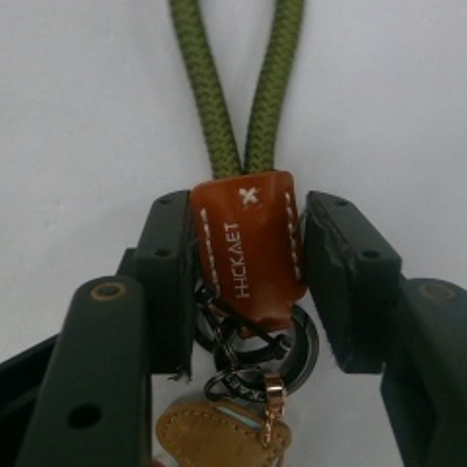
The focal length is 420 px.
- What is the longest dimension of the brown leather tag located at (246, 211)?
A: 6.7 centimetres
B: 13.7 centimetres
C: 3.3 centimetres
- C
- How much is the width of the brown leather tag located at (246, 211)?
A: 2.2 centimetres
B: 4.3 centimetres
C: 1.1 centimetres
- A
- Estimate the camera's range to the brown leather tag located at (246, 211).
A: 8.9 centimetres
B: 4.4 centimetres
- A
